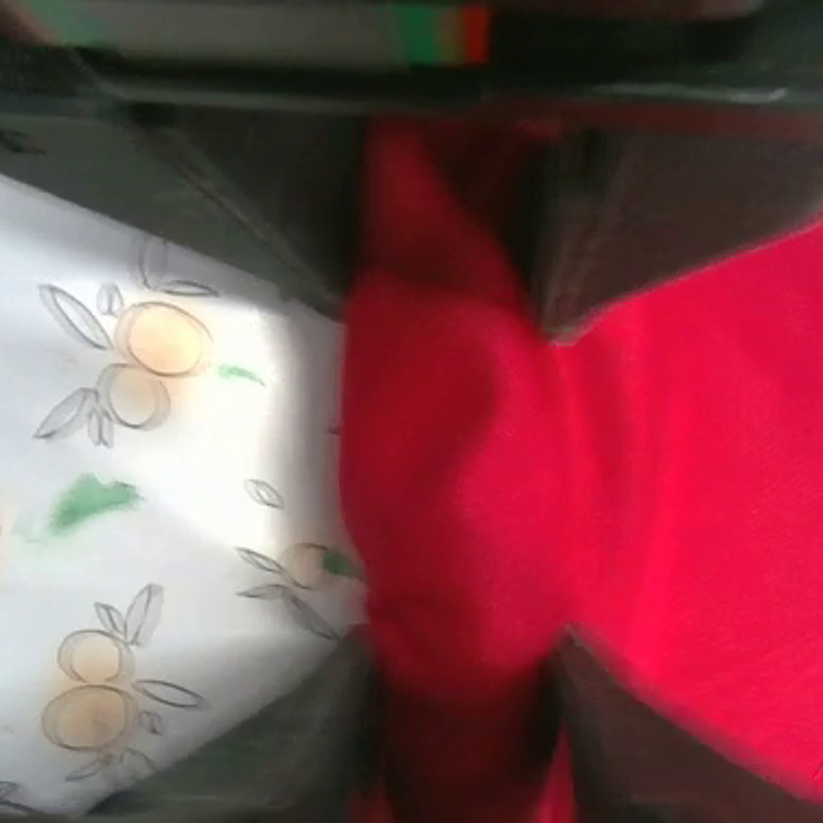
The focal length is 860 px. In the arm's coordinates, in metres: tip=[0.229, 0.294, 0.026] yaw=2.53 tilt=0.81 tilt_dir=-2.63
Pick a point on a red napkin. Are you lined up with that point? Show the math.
Red napkin: at (754, 482)
Spot straight below the gripper: (461, 645)
Gap right in the image ≈ 0.075 m
Gap up in the image ≈ 0.024 m
Image right, in the arm's axes = (cos(yaw), sin(yaw)) = (cos(2.53), sin(2.53)) = (-0.819, 0.574)
Image up, in the arm's axes = (-sin(yaw), cos(yaw)) = (-0.574, -0.819)
Move = gap right × image right + gap up × image up = 0.075 × (-0.819, 0.574) + 0.024 × (-0.574, -0.819) = (-0.075, 0.023) m
Goal = tip + move = (0.229, 0.294) + (-0.075, 0.023) = (0.154, 0.317) m
Distance to move = √((-0.075)² + 0.023²) = 0.078 m
Lined up (within 0.02 m)? 0.078 ≥ 0.02, so no
